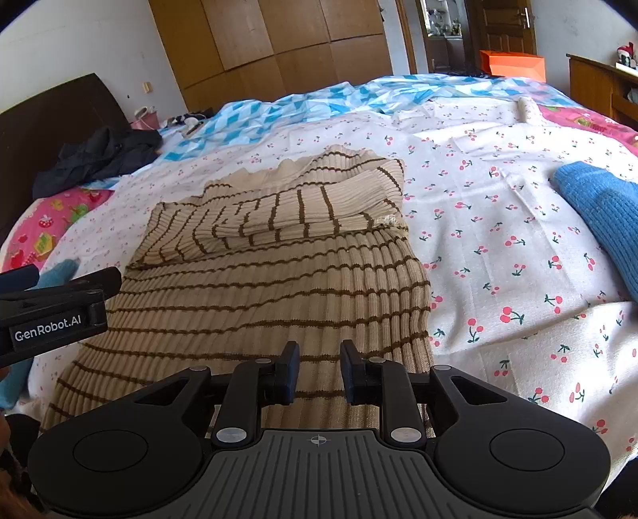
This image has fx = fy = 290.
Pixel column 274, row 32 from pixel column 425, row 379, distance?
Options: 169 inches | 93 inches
93 inches
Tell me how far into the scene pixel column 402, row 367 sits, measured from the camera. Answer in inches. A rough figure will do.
4 inches
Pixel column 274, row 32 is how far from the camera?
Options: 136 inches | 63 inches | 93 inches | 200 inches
63 inches
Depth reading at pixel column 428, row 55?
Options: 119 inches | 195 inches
119 inches
